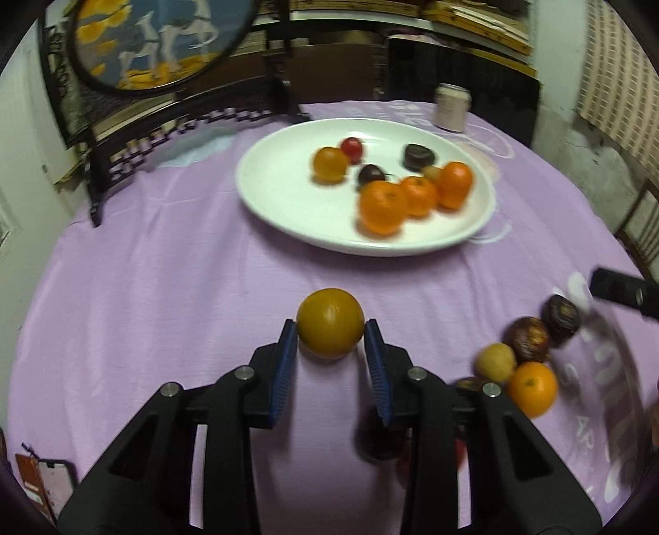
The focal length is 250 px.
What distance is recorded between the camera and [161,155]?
0.33 metres

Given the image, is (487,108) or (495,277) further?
(487,108)

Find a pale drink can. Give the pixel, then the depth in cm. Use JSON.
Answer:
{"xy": [452, 107], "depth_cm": 35.7}

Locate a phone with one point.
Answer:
[54, 490]

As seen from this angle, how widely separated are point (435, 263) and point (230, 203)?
0.20m

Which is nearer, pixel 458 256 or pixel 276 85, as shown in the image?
pixel 458 256

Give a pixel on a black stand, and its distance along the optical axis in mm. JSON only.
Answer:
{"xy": [189, 112], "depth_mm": 304}

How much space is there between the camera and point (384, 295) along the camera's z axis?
0.17 meters

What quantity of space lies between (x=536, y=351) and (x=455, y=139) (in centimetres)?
37.8

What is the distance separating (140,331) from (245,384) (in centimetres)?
13.9

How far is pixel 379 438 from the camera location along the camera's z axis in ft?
0.31

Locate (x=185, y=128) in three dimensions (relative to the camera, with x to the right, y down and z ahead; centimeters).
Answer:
(-23.2, -21.6, 32.1)

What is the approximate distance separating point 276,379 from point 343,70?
1133mm

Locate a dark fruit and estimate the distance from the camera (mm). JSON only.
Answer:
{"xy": [379, 440], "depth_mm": 93}

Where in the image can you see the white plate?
(289,222)

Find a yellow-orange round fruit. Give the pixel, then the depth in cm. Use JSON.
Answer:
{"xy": [331, 323], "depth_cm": 11.0}

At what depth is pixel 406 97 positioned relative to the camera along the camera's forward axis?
2383 millimetres

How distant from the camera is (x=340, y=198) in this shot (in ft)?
0.77

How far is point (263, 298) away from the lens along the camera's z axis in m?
0.17

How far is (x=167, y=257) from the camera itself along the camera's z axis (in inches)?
7.69

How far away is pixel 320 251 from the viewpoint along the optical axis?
0.639ft

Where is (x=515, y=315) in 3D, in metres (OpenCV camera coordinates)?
(0.140, 0.041, 0.150)

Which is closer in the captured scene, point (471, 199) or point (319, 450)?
point (319, 450)
